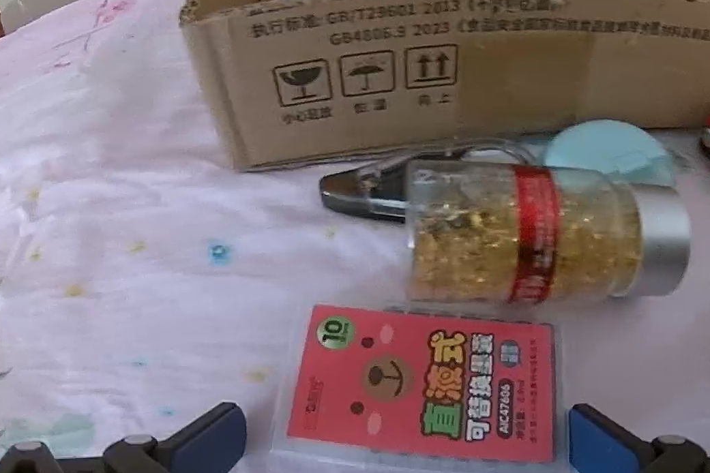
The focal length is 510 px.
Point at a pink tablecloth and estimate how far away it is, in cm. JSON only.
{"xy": [69, 239], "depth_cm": 18.5}
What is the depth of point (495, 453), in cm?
13.5
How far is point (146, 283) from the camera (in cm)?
17.5
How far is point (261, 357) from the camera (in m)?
0.161
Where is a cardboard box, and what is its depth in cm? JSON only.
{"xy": [479, 56], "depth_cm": 17.2}
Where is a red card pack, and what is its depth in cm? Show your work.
Location: (421, 387)
Endpoints: (297, 373), (555, 396)
Apparent size = √((555 − 297)² + (396 − 373)²) = 259 px
Actual size ≈ 7.7 cm
Depth = focal length × actual size ÷ apparent size = 510 × 7.7 ÷ 259 = 15.2 cm
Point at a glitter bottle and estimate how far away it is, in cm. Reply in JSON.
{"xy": [547, 234], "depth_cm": 13.8}
